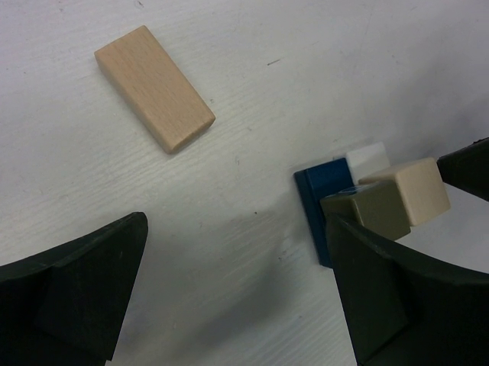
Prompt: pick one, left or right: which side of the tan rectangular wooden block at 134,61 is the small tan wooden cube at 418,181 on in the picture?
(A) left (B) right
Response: B

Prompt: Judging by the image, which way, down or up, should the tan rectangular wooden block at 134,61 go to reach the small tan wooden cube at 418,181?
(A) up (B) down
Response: B

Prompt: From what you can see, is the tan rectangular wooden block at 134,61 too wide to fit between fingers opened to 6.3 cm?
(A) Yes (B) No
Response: B

